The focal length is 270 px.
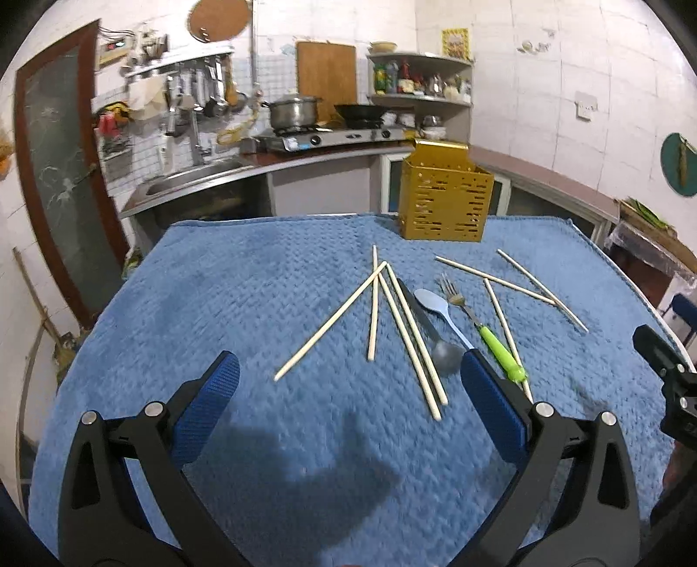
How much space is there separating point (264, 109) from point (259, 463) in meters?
1.630

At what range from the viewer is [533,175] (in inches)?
38.32

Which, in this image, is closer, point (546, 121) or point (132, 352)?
point (132, 352)

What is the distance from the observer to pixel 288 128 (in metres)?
1.119

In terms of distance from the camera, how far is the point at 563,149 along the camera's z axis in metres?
1.076

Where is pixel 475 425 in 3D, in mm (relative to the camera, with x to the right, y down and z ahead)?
(111, 129, 191)

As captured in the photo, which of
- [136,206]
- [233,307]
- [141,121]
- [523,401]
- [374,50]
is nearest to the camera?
[523,401]

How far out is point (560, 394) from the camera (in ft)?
0.654

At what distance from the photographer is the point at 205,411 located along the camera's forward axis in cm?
7.6

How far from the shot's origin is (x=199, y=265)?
39.1cm

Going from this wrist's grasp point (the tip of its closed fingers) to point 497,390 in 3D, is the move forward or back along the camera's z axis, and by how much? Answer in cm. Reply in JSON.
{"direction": "back", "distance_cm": 5.4}

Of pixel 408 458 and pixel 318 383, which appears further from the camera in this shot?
pixel 318 383

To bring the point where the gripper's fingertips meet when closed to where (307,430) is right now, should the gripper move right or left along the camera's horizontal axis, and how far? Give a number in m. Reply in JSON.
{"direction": "left", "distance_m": 0.033}

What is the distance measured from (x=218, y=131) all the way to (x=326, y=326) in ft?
4.623

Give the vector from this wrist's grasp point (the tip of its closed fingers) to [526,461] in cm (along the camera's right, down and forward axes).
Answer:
(4.7, 1.3, -8.5)

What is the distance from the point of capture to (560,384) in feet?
0.685

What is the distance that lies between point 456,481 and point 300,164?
1095 mm

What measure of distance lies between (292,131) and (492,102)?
52.57 inches

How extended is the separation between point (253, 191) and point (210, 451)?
1081 millimetres

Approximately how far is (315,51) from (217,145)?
841 millimetres

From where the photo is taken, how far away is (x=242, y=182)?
101.1 centimetres

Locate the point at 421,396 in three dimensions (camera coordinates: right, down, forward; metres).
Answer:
(0.067, 0.107, 0.221)

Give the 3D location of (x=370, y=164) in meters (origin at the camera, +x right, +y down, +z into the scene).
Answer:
(0.118, -0.589, 1.307)

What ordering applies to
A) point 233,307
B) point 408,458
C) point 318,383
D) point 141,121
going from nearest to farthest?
1. point 408,458
2. point 318,383
3. point 233,307
4. point 141,121

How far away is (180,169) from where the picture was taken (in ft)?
3.727

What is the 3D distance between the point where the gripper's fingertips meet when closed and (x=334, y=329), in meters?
0.162

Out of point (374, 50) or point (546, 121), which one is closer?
point (546, 121)
